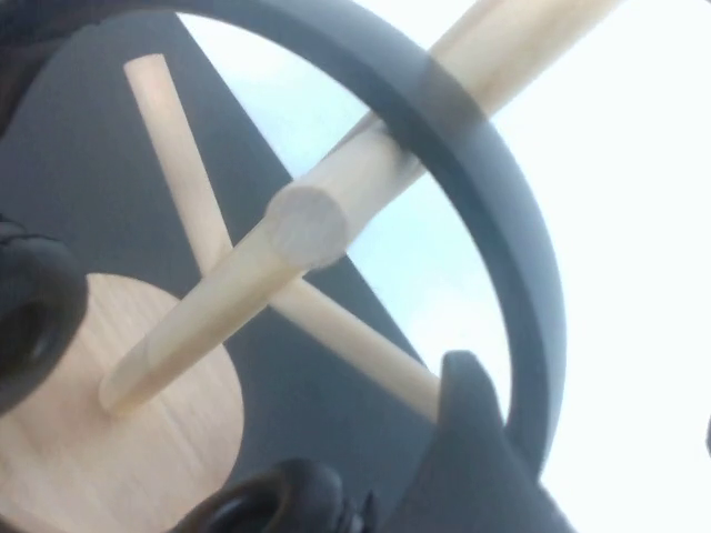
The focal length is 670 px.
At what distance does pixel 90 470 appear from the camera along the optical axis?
286 millimetres

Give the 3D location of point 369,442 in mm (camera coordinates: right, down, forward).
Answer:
(14, 104, 413)

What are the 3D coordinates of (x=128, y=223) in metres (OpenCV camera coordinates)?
(-0.125, -0.029, 0.385)

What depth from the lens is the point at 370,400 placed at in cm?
43.5

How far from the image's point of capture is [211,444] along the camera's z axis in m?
0.331

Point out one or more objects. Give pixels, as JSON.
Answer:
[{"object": "peg", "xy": [301, 233]}, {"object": "band", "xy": [489, 179]}]

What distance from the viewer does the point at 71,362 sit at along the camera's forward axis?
30.8 centimetres

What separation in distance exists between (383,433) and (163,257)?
6.86 inches

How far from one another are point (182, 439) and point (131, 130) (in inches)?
8.26

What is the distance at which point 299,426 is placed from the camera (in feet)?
1.259

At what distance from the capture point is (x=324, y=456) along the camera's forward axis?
1.259 feet

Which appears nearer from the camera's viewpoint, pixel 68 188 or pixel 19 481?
pixel 19 481

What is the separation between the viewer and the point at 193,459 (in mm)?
320

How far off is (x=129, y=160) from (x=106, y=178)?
0.026m

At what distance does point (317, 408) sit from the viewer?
1.313ft

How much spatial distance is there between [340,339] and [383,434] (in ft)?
0.651

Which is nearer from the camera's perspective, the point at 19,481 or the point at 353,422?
the point at 19,481
